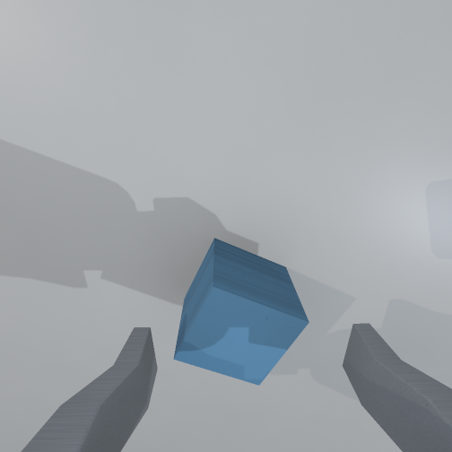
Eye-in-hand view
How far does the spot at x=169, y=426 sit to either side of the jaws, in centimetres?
Left 4.7 centimetres.
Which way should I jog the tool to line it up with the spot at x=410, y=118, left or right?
Right.
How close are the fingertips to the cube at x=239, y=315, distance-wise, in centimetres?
1.7 centimetres.
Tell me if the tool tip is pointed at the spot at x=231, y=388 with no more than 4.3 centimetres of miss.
Nope.
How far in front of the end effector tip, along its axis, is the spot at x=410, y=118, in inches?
1.5 inches.
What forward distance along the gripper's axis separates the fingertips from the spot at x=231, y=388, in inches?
1.6 inches.
